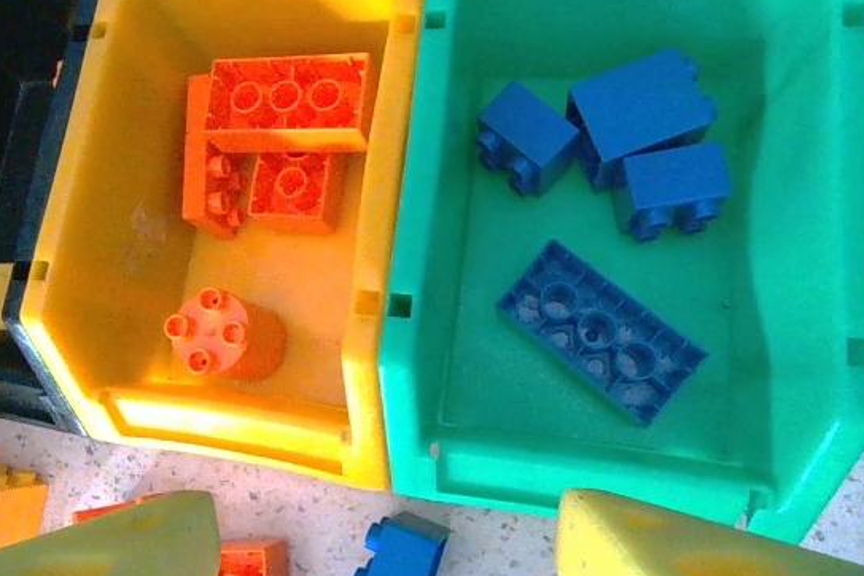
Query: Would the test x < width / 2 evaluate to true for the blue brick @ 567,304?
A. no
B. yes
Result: A
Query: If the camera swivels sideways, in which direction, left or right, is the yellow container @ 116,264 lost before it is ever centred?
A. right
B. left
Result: A
